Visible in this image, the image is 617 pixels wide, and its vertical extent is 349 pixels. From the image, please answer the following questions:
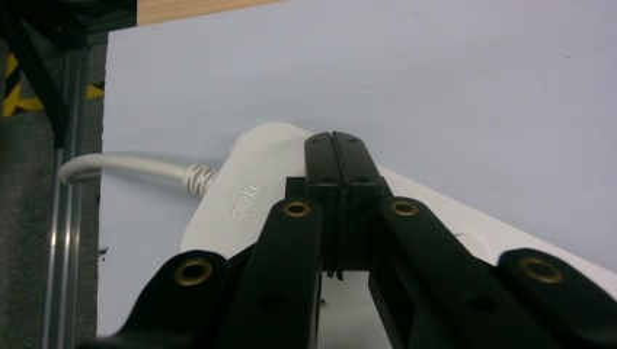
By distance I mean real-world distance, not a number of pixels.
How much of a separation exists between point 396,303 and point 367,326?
0.133 feet

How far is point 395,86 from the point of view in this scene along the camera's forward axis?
165 millimetres

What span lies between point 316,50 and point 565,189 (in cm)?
13.9

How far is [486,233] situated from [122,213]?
0.511 ft

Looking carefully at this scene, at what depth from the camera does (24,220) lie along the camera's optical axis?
89.9 centimetres

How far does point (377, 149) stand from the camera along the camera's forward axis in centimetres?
15.5

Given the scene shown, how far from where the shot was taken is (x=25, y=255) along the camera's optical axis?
86.9 cm

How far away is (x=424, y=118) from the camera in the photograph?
0.16 m

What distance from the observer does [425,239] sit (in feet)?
0.22

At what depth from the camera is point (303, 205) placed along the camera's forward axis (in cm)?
7.9

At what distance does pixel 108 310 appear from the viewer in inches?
5.50

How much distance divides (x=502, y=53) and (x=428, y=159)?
73 mm

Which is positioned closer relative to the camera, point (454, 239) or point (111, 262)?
point (454, 239)

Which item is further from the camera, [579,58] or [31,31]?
[31,31]

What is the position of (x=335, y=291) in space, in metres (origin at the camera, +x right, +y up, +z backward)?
(0.009, -0.038, -0.103)

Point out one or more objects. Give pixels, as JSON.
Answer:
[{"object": "white cable", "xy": [124, 166]}]

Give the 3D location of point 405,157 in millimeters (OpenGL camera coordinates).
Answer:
(47, 8, -152)

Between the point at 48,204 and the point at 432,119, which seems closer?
the point at 432,119
